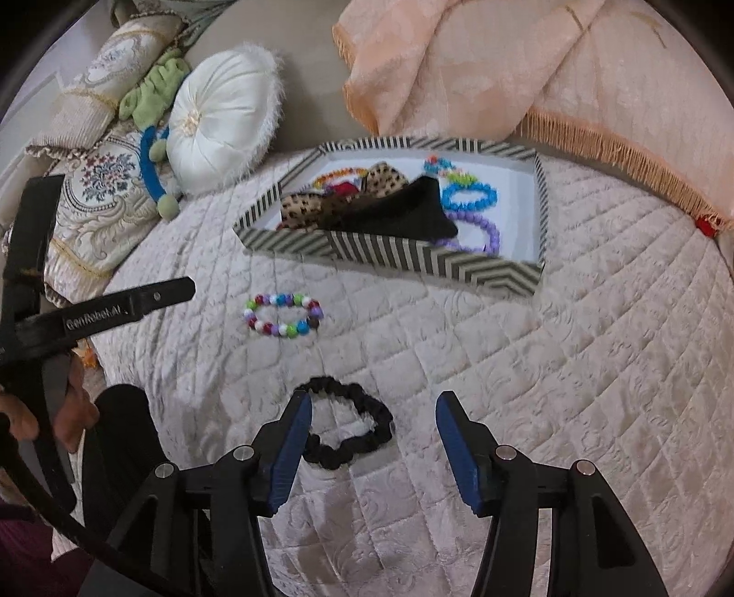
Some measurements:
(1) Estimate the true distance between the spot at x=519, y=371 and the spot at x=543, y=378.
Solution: 1.9 centimeters.
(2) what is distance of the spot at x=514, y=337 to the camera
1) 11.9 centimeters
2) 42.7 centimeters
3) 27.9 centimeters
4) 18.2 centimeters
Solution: 4
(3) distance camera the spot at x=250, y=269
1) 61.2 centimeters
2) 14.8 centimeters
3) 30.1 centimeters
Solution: 3
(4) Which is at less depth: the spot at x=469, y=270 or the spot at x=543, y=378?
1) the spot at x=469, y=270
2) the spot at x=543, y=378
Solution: 2
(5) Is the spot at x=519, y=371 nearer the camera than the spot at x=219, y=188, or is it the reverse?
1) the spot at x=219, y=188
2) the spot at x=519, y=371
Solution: 2
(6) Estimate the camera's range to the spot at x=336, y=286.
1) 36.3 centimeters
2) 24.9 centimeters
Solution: 2
